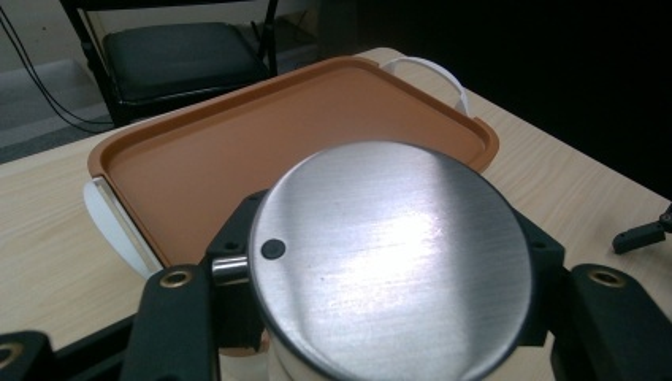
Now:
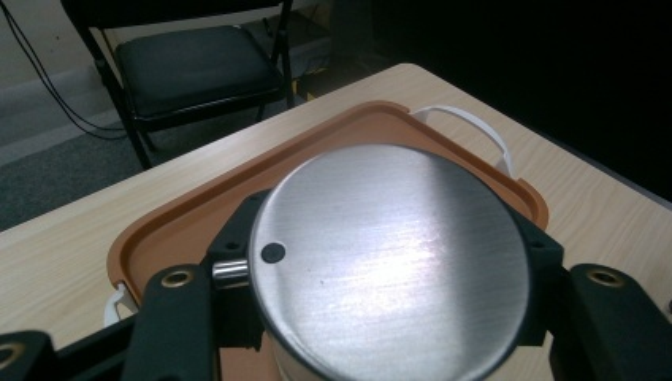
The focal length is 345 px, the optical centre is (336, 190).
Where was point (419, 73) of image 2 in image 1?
[395, 56]
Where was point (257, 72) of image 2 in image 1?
[243, 64]
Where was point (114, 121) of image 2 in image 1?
[100, 115]
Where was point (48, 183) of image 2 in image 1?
hidden
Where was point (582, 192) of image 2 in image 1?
[542, 156]
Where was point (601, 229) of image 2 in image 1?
[558, 186]
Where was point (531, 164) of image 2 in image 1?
[496, 132]
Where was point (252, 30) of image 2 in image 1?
[241, 30]
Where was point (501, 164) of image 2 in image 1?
[459, 104]
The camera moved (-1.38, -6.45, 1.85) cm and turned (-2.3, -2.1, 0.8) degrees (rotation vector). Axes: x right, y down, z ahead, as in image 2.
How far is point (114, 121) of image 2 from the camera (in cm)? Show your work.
Same point in image 1: (100, 115)
Lens distortion: small
Without the rotation = (100, 115) rotated by (2.3, 2.1, -0.8) degrees = (115, 106)
Shift in y = 106 - 121 = -15 px
Pixels from centre = 106 - 190 = -84 px
Depth = (focal length · move down - pixels from centre · move ahead) / shift = (345 · (-6.45) - (-84) · 1.85) / (-15) = (-2225.25 - (-155.4)) / (-15) = -2069.85 / (-15) = 138.0 cm
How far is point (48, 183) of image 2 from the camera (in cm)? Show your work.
Same point in image 1: hidden, so can't triangulate
Depth ≈ 116.2 cm
